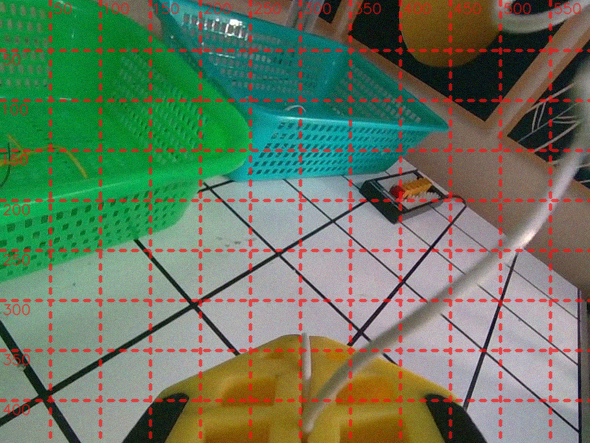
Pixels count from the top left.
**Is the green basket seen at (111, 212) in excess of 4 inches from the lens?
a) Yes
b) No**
a

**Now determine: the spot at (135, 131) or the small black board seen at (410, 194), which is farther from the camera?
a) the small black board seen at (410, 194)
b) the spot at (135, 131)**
a

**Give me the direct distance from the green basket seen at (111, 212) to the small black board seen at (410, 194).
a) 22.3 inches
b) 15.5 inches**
b

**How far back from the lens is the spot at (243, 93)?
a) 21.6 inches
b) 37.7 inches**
a

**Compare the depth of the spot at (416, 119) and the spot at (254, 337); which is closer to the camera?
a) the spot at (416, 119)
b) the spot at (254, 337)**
b

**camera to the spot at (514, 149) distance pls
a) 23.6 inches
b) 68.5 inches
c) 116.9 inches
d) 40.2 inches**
a

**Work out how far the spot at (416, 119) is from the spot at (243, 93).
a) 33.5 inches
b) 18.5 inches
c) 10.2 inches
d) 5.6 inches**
c

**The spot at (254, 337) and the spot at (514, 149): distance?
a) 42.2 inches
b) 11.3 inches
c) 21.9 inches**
c

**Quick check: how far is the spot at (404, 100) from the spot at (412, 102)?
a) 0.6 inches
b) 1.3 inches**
a

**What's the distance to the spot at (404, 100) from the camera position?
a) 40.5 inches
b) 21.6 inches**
b

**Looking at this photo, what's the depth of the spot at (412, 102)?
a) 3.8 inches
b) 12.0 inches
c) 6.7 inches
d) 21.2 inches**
d

